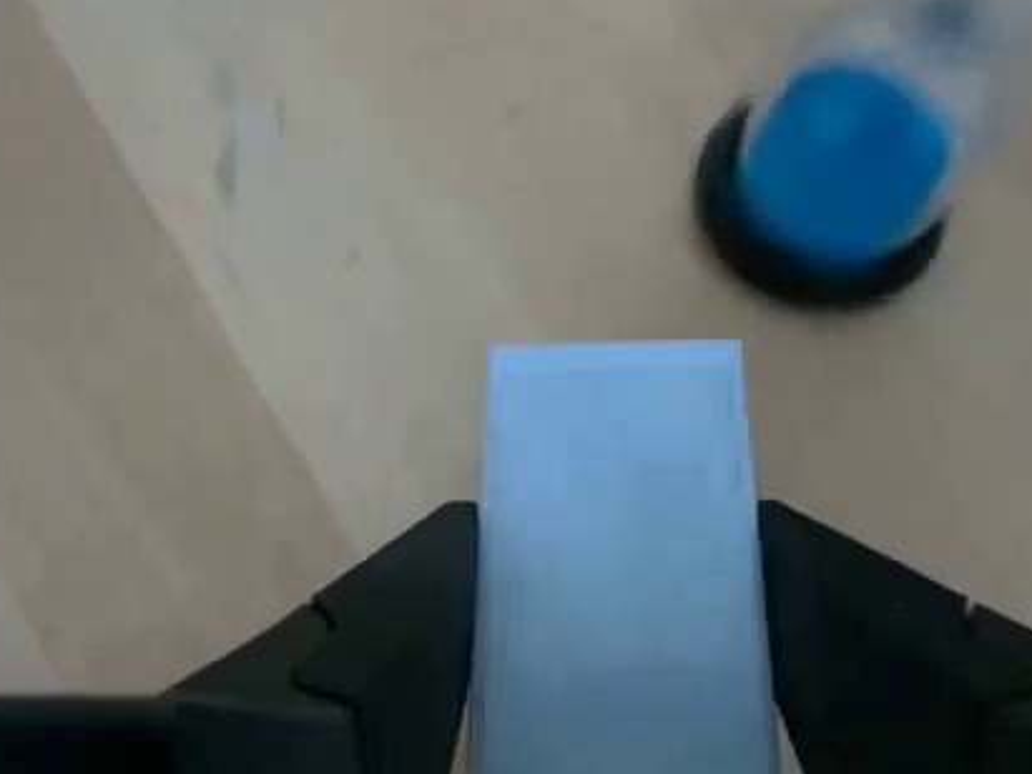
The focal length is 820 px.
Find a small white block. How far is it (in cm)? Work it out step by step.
Pixel: (618, 564)
Edges: (478, 590), (762, 590)
Size in the image = 762 − 478 = 284 px
Actual size ≈ 3.3 cm
Depth = focal length × actual size ÷ size in the image = 820 × 3.3 ÷ 284 = 9.5 cm
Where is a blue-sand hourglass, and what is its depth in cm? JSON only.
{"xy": [824, 169], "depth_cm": 12.8}
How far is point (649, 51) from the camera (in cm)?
16.0
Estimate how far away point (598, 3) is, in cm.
16.3
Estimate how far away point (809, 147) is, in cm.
12.7
